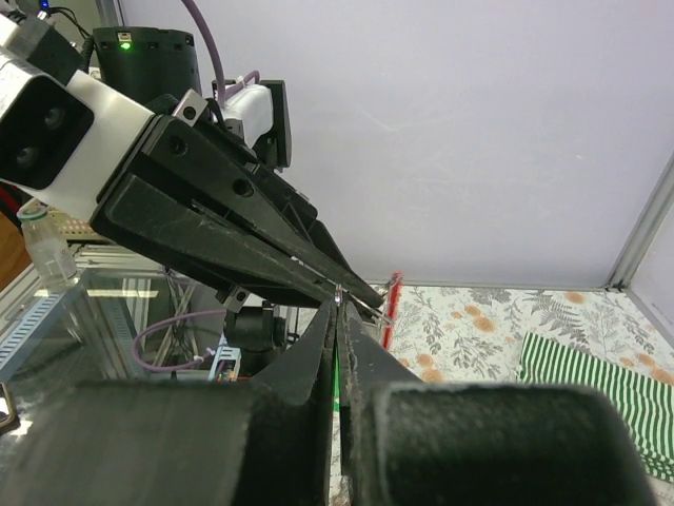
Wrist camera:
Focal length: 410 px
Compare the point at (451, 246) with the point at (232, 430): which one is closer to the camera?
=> The point at (232, 430).
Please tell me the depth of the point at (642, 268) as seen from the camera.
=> 88.7 cm.
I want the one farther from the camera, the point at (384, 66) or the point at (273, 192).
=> The point at (384, 66).
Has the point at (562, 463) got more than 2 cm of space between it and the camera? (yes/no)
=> Yes.
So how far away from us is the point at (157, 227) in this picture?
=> 17.6 cm.
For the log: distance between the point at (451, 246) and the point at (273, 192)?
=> 74.1 cm.
